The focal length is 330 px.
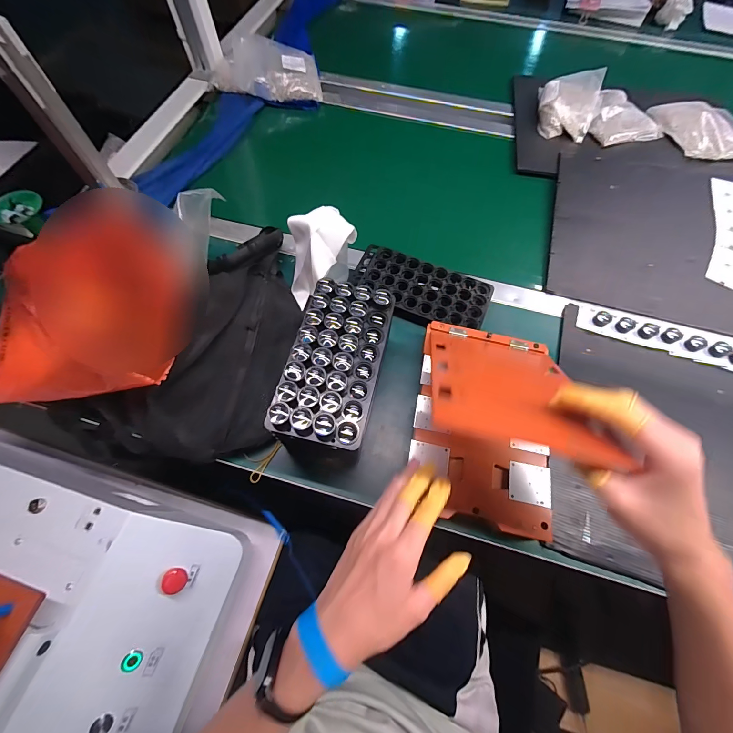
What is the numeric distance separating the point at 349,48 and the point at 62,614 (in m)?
1.523

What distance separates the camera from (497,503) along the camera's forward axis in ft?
1.241

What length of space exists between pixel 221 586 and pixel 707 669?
0.522 metres

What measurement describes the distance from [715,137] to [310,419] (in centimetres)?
97.1

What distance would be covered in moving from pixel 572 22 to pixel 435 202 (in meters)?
0.752

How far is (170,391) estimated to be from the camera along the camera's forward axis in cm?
40.7

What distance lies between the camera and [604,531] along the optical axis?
0.391 metres

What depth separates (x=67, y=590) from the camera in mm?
376

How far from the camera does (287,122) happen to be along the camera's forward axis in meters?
0.775

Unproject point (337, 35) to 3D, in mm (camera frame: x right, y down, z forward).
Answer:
(-92, -1045, 1043)

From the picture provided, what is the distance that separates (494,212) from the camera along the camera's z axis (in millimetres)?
721

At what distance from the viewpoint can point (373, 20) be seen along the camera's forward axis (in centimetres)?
102.8

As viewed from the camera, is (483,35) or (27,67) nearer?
(27,67)

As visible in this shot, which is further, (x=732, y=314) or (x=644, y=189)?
(x=644, y=189)

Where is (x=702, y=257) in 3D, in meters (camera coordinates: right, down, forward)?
(0.576, -0.187, 0.566)

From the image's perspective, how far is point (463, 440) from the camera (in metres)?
0.407

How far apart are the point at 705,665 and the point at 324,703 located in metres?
0.401

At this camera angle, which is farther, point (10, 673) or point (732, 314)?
point (732, 314)

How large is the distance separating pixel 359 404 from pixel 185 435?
222mm

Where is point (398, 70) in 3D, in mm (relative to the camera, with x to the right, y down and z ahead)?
(109, -1007, 1125)

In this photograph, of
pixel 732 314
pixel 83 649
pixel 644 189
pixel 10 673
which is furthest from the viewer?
pixel 644 189

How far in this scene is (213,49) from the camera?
76.0 centimetres

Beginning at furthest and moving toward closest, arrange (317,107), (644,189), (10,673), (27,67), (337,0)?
(337,0)
(317,107)
(644,189)
(27,67)
(10,673)
